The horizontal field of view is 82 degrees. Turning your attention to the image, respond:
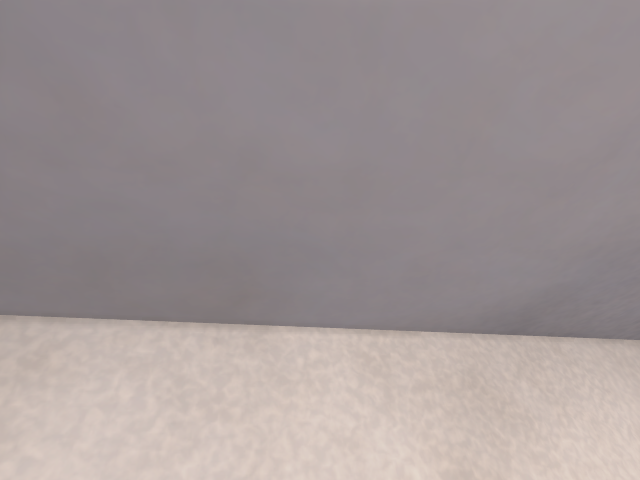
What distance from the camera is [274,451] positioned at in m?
1.449

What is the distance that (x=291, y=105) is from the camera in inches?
37.98

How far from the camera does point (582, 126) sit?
116.2 cm

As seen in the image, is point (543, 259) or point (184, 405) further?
point (543, 259)

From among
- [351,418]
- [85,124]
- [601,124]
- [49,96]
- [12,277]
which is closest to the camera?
[49,96]

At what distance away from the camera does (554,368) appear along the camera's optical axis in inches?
90.23

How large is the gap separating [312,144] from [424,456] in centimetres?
144.7

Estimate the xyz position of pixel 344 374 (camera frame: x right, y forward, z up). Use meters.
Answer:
(0.117, 1.774, -0.645)

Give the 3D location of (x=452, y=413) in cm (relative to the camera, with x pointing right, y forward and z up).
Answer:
(65.7, 183.4, -86.0)

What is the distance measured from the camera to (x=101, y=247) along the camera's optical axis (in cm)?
124.7

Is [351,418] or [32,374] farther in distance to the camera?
[351,418]

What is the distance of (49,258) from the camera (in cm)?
125.0

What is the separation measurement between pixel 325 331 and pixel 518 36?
1.458 meters

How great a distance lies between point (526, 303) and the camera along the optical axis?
2050 millimetres

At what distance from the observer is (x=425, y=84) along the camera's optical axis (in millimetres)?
976

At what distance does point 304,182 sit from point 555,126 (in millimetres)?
797

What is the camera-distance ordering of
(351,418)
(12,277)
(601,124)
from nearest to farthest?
(601,124) < (12,277) < (351,418)

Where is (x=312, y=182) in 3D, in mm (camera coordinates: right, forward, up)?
(-24, 1171, 182)

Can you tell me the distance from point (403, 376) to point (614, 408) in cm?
144.3

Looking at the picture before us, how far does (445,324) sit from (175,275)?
1.477 meters

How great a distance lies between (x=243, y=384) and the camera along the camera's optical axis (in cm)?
157.9

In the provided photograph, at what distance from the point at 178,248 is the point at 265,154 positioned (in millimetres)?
502

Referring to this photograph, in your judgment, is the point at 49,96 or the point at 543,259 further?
the point at 543,259
